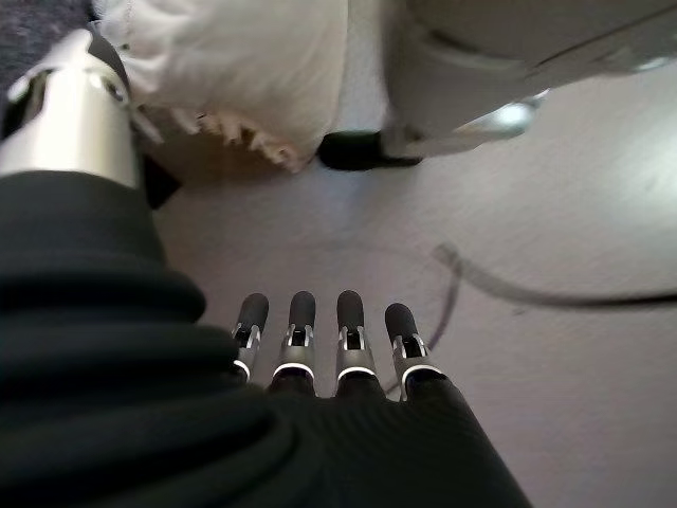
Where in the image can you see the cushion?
[244, 64]

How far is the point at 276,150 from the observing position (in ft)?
1.754

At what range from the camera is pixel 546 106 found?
0.500m

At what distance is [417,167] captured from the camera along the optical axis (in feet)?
1.723

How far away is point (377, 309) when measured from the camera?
55.8 cm

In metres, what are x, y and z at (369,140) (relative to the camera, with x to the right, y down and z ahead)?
(0.098, -0.197, 0.529)

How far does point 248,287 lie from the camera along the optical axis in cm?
57.6

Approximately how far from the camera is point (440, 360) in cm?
55.8

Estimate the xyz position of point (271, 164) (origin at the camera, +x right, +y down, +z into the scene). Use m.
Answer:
(-0.070, -0.161, 0.547)

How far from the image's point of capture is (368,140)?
530 millimetres

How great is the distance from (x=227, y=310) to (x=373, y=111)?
0.441 m

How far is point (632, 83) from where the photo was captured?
488 mm
